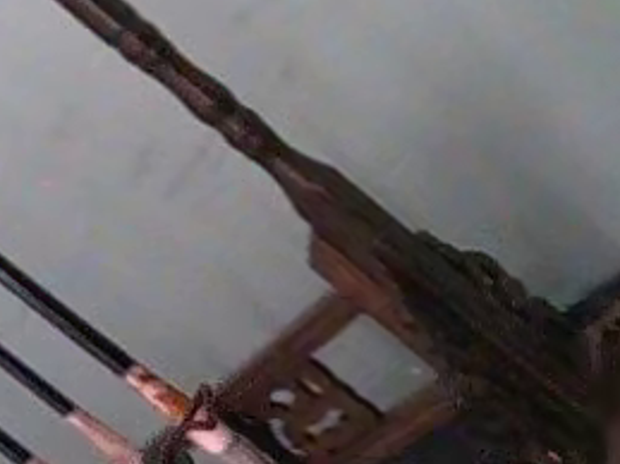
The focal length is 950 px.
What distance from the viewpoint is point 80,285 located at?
19.64 inches

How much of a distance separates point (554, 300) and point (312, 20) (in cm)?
16.1

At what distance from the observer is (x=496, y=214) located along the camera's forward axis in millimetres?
415

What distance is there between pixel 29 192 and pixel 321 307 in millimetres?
219

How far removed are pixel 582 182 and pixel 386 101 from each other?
82mm

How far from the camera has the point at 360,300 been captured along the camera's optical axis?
0.993 ft

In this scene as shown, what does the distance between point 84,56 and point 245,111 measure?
0.162 metres

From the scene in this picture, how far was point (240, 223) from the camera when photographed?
0.452 meters

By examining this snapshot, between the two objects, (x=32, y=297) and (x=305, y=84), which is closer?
(x=32, y=297)

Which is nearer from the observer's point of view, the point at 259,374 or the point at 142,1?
the point at 259,374

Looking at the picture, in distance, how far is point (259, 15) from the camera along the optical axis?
1.267ft

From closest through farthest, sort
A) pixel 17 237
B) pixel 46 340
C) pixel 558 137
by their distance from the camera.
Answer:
pixel 558 137
pixel 17 237
pixel 46 340

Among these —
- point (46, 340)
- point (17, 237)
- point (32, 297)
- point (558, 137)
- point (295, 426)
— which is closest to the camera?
point (32, 297)

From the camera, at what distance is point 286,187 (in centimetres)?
28.9

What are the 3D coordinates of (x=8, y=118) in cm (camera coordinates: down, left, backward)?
(-5.6, 14.7, -44.6)

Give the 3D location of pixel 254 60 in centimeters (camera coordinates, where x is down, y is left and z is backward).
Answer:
(-7.1, 2.4, -39.8)

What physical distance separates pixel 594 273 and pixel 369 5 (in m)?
0.148

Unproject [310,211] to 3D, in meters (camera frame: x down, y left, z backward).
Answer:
(-0.006, 0.001, -0.290)

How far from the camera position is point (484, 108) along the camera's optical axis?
1.278 feet

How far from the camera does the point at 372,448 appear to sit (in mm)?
337

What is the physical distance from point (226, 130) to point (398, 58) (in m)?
0.122

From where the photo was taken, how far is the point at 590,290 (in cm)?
42.6

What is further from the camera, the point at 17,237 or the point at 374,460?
the point at 17,237
